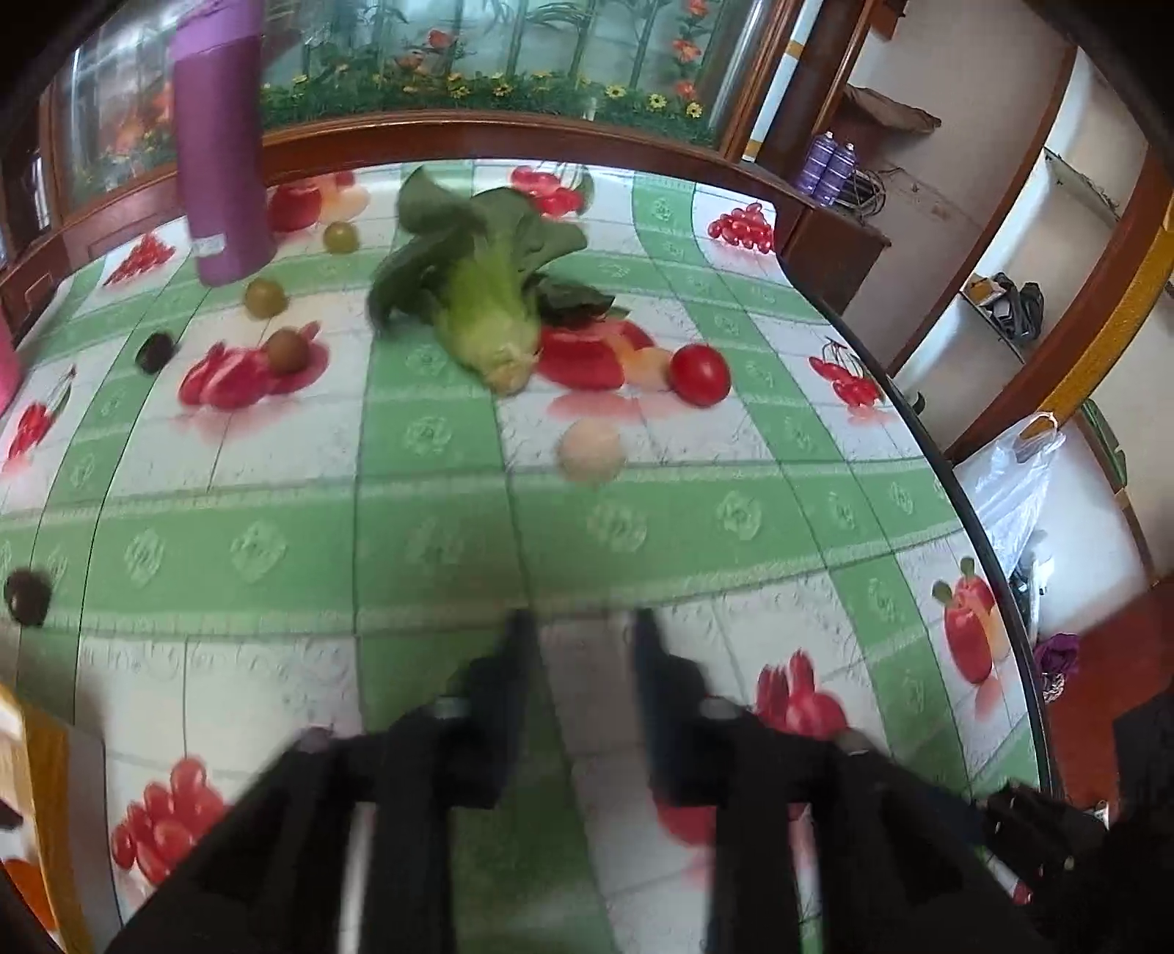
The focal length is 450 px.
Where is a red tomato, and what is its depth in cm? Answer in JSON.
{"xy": [699, 375], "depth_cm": 20.6}
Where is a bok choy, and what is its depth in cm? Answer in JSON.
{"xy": [485, 294], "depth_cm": 17.6}
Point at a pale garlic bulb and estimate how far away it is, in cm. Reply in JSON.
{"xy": [591, 450], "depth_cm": 18.9}
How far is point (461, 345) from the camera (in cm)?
18.0
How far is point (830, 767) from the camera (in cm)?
6.1
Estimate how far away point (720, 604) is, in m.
0.162
